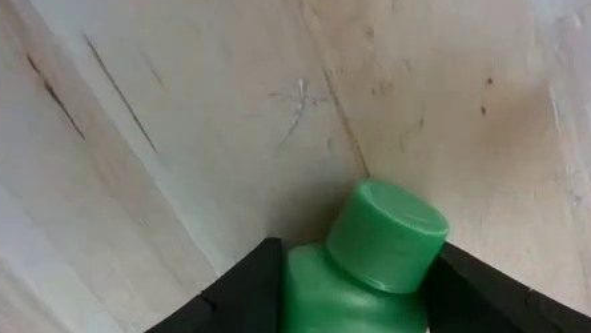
the bright green bottle at x=353, y=317 depth (from camera) (meters) = 0.083
the point at x=534, y=156 depth (from camera) (meters) = 0.095
the point at x=547, y=291 depth (from camera) (meters) = 0.110
the point at x=574, y=211 depth (from camera) (meters) = 0.101
